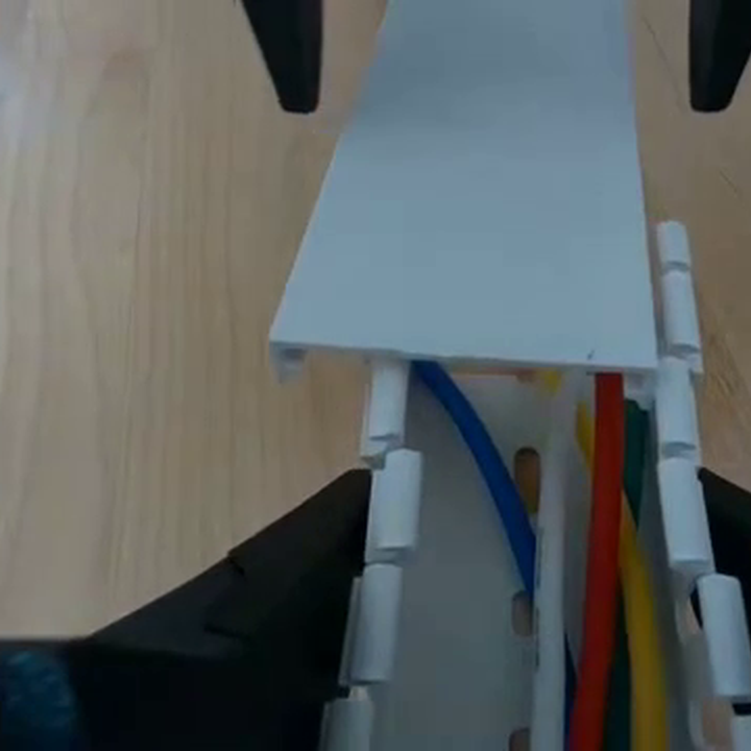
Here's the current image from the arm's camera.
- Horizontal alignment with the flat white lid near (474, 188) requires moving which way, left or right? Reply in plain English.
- Relative to the end effector, the flat white lid near (474, 188) falls on the left.
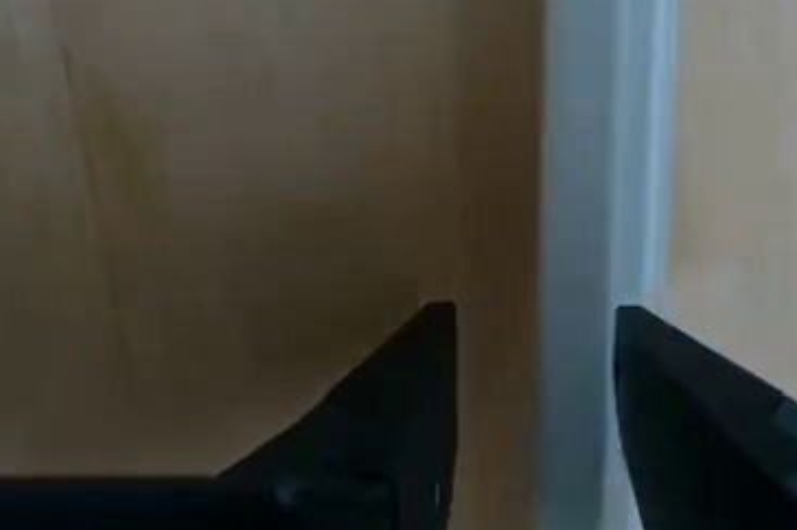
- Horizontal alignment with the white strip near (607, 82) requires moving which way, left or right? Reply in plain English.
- Relative to the end effector, the white strip near (607, 82) falls on the right.
